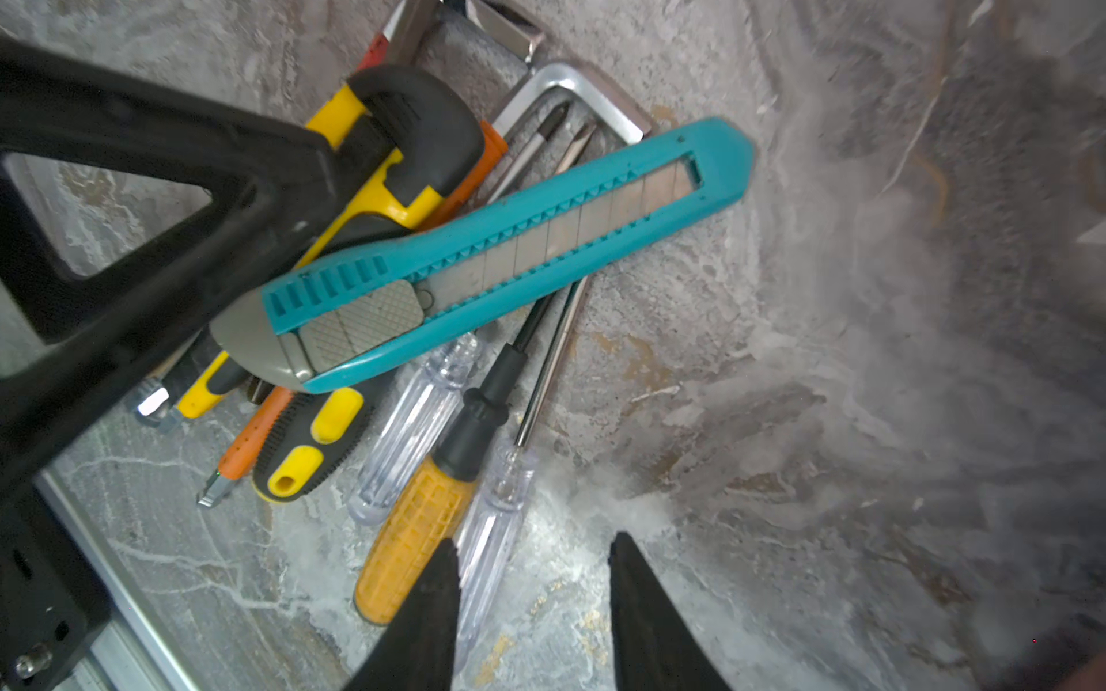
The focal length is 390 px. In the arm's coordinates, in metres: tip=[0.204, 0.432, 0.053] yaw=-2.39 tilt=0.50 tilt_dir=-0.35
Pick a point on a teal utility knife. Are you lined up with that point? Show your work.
Teal utility knife: pixel (351, 315)
Spot straight below the gripper: (549, 492)
Gap right in the picture: about -0.051 m
Gap up in the picture: about 0.056 m
Picture right, in the arm's axes = (cos(yaw), sin(yaw)) = (cos(-2.39), sin(-2.39)) = (-0.731, -0.683)
Picture up, in the arm's axes = (-sin(yaw), cos(yaw)) = (0.683, -0.731)
Move = gap right * picture right + gap up * picture up = -0.051 * (-0.731, -0.683) + 0.056 * (0.683, -0.731) = (0.076, -0.006) m
New position = tip + move = (0.204, 0.432) + (0.076, -0.006) = (0.280, 0.426) m
Distance to move = sqrt(0.076^2 + (-0.006)^2) = 0.076 m
Lined up (within 0.02 m)? 0.076 >= 0.02, so no
